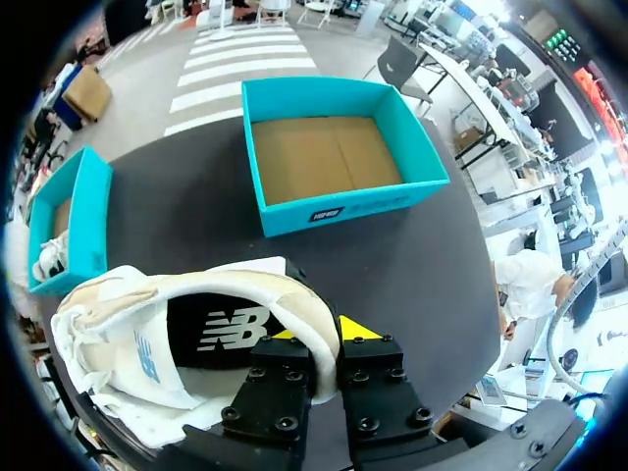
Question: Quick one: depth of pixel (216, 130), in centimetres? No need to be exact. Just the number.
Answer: 40

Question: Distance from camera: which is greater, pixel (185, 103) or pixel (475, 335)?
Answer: pixel (185, 103)

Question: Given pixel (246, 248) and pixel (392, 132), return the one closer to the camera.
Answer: pixel (246, 248)

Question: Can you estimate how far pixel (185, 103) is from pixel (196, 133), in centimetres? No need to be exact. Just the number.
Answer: 153

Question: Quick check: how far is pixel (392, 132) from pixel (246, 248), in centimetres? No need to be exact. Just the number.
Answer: 46

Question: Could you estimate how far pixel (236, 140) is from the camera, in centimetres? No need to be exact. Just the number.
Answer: 41

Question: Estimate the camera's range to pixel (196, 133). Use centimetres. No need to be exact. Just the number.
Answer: 38

